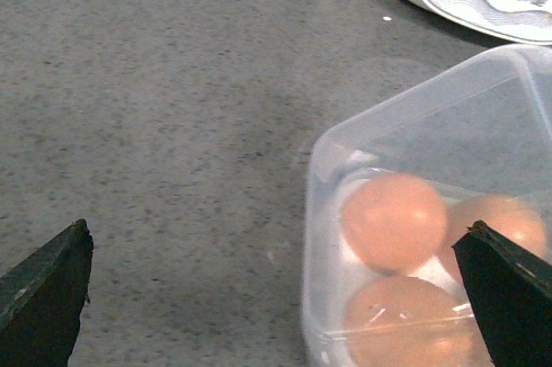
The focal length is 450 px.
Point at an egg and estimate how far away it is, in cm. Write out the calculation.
Location: (393, 218)
Opposite edges: (366, 183), (424, 260)
Span in pixels = sqrt((424 - 366)^2 + (260 - 183)^2) = 96 px
Real span ≈ 3.8 cm
Distance = focal length * real span / span in pixels = 450 * 3.8 / 96 = 17.8 cm
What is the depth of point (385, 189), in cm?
18.4
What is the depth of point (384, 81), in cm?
32.0
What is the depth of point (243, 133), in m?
0.262
